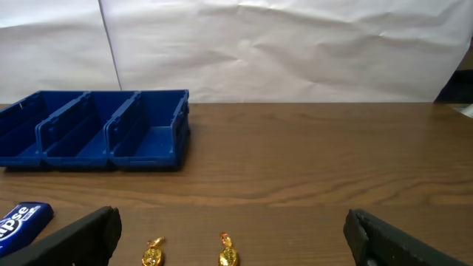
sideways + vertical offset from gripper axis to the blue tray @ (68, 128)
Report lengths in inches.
Go 11.2 in left and 4.2 in down.
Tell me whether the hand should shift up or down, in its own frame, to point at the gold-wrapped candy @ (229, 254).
Go down.
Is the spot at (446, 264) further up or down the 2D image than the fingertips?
The spot at (446, 264) is further down in the 2D image.
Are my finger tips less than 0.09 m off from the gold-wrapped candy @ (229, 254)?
no
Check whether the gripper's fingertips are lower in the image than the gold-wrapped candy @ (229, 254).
No.
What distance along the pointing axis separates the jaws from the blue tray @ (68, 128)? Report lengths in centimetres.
28.0 cm from the fingertips.
